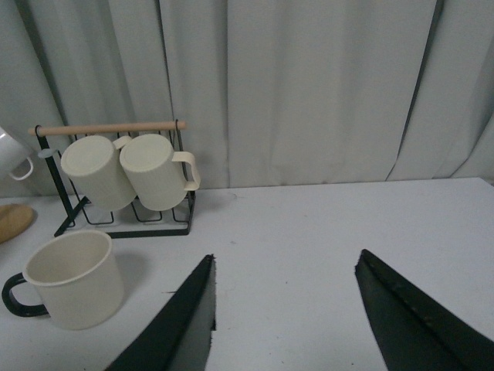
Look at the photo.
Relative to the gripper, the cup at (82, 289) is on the left.
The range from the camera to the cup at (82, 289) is 34.0cm.
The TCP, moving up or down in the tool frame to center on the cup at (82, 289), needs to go 19.7cm down.
